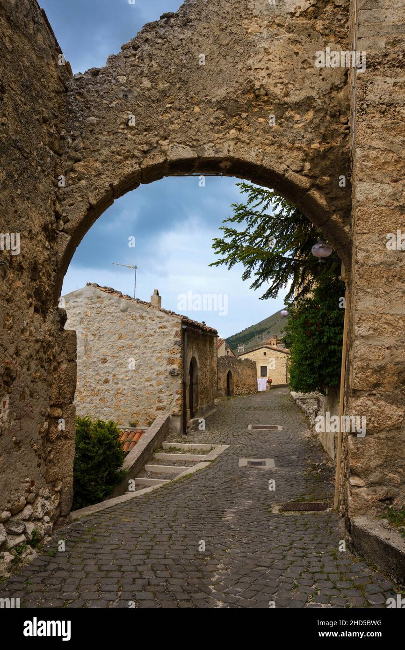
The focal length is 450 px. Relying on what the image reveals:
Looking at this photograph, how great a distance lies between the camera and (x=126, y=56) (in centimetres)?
460

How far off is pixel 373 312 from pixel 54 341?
287 cm

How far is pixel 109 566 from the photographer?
3303 mm

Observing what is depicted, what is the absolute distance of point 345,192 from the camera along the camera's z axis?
435 cm

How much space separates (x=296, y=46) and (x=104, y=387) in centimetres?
942

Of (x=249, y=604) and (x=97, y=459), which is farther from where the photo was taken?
(x=97, y=459)

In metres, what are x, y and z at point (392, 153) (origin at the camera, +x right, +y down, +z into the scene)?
(1.63, -1.48, 3.85)

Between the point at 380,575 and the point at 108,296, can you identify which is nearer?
the point at 380,575

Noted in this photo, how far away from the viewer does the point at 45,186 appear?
412 centimetres

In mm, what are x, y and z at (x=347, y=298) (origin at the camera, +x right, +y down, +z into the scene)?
(1415, -258, 4379)

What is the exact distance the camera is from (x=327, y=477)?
22.1 ft

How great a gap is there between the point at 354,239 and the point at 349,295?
620 mm

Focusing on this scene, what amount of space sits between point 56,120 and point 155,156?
3.31 ft

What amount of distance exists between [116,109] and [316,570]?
4.49m

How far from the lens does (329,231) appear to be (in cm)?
443

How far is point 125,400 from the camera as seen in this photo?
38.7 feet

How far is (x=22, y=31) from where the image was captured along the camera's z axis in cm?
378

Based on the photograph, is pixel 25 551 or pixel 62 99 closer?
pixel 25 551

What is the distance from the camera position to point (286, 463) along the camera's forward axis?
325 inches

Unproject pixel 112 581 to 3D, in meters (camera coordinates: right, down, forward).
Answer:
(-0.61, 1.76, 3.07)

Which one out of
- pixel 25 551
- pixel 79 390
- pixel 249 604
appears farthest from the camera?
pixel 79 390

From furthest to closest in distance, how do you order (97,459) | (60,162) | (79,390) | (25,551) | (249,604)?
1. (79,390)
2. (97,459)
3. (60,162)
4. (25,551)
5. (249,604)

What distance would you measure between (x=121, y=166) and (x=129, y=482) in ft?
17.2
